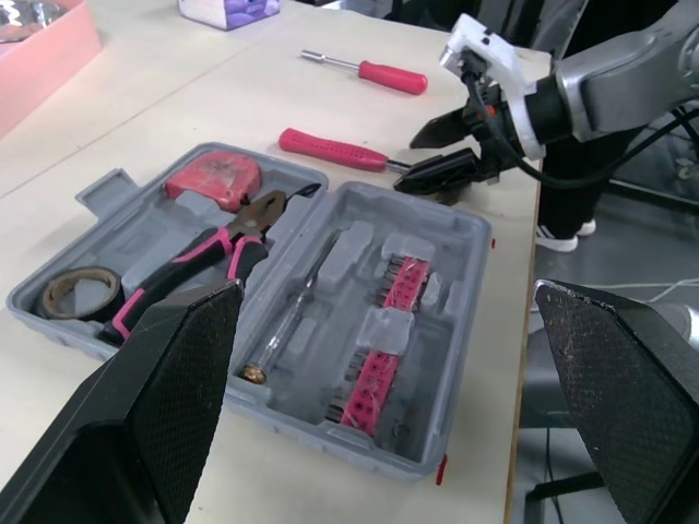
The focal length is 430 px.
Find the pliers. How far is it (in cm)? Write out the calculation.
Location: (236, 240)
Opposite edges: (103, 330), (267, 230)
Size in the image = √((267 - 103)² + (330 - 230)²) = 192 px
True size ≈ 11.8 cm
Distance = focal length × true size / size in the image = 430 × 11.8 / 192 = 26.4 cm
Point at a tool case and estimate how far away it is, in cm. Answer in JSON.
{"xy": [379, 226], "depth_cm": 31.6}
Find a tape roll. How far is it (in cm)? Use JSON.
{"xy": [61, 284], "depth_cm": 25.2}
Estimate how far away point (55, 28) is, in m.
0.428
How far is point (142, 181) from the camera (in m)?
0.341
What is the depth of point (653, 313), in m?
0.074
